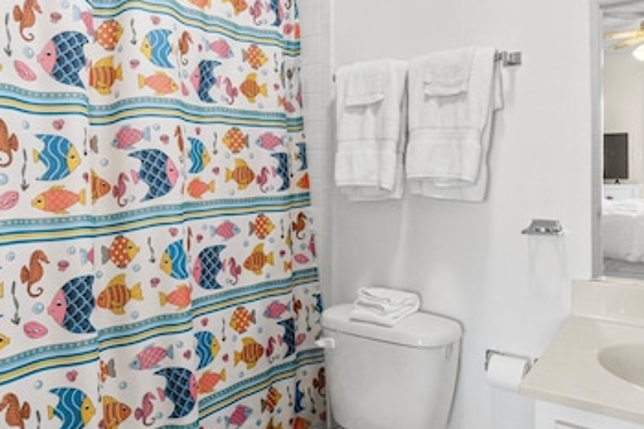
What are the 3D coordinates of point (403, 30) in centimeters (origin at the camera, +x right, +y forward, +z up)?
(28, 162, 63)

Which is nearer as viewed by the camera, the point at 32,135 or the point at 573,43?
the point at 32,135

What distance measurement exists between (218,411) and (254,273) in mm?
436

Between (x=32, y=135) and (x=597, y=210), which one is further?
(x=597, y=210)

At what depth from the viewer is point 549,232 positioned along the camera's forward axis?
1378mm

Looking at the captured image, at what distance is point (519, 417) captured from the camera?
151 centimetres

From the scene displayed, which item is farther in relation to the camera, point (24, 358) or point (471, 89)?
point (471, 89)

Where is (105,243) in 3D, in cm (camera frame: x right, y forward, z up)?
(-55, 131, -7)

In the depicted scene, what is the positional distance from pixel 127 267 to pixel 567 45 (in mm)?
1349

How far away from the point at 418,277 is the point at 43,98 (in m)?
1.20

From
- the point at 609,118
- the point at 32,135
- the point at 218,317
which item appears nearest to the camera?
the point at 32,135

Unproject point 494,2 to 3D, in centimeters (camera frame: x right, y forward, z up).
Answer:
(53, 144, 65)

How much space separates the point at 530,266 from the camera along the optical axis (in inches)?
57.2

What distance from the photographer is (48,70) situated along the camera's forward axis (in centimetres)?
114

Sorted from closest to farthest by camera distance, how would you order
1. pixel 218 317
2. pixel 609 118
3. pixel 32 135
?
pixel 32 135 → pixel 609 118 → pixel 218 317

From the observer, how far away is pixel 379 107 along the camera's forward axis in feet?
5.21

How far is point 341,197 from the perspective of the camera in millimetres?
1846

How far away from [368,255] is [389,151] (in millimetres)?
407

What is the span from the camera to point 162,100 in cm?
134

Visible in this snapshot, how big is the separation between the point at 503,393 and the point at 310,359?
72 centimetres

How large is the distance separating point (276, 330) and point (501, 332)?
0.76 metres

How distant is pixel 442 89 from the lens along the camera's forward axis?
1454mm

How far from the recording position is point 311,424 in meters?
1.95
